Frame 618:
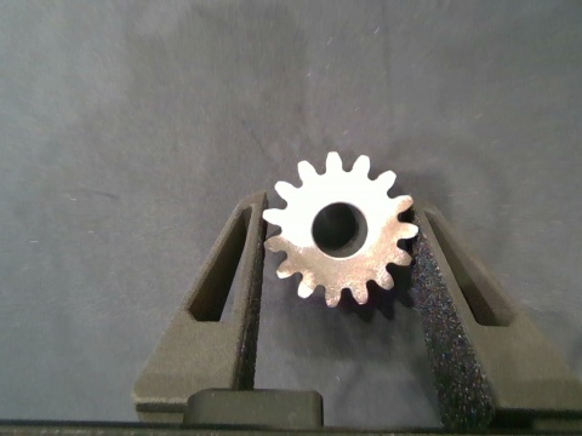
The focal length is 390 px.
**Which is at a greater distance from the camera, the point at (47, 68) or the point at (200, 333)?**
point at (47, 68)

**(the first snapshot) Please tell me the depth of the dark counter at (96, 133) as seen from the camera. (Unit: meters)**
0.151

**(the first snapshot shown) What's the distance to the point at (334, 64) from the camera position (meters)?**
0.140

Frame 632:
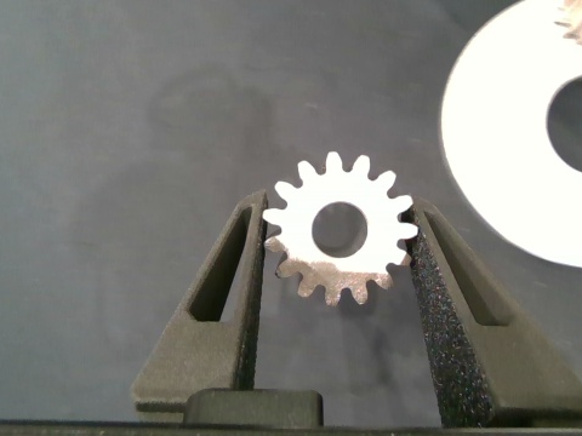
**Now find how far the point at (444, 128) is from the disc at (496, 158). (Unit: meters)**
0.029

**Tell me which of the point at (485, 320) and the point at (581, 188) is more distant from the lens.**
point at (581, 188)

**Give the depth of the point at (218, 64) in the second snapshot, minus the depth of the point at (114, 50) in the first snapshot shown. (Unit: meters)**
0.065

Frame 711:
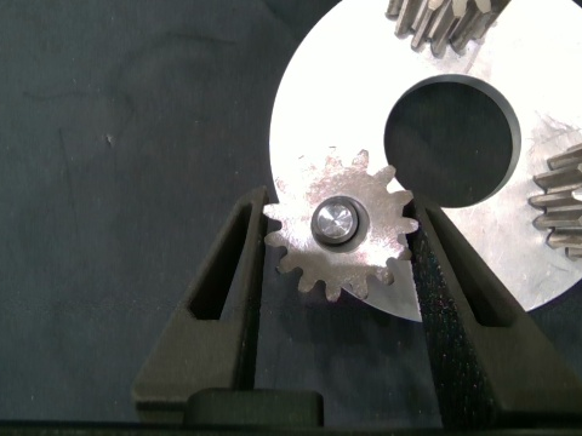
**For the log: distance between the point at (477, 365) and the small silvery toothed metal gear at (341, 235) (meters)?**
0.048

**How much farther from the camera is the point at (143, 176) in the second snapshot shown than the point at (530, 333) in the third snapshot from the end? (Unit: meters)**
0.140

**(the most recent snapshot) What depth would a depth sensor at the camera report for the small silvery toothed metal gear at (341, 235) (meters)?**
0.108

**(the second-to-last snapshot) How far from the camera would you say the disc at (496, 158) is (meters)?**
0.187

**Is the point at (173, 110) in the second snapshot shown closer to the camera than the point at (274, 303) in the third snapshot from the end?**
No

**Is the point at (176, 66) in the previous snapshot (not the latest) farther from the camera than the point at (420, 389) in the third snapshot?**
Yes

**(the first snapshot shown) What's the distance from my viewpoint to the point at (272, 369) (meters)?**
0.147

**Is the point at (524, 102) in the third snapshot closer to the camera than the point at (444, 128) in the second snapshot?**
Yes

